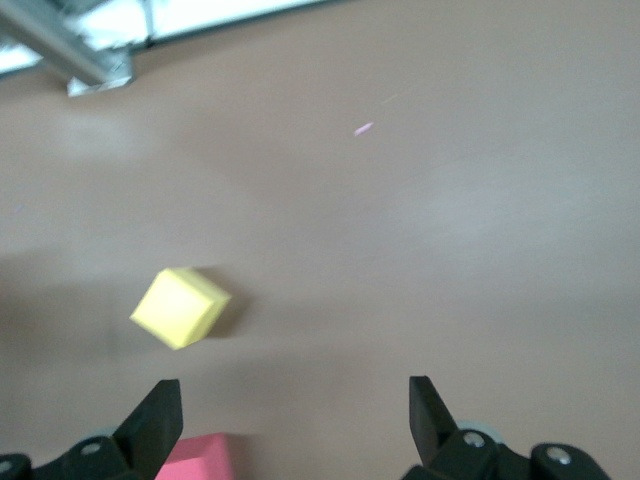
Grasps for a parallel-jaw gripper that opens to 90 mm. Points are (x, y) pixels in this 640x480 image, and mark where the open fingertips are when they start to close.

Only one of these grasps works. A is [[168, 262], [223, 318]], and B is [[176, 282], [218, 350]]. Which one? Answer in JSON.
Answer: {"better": "A", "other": "finger_hits_object"}

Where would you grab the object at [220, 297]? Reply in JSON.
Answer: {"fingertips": [[172, 266], [210, 333]]}

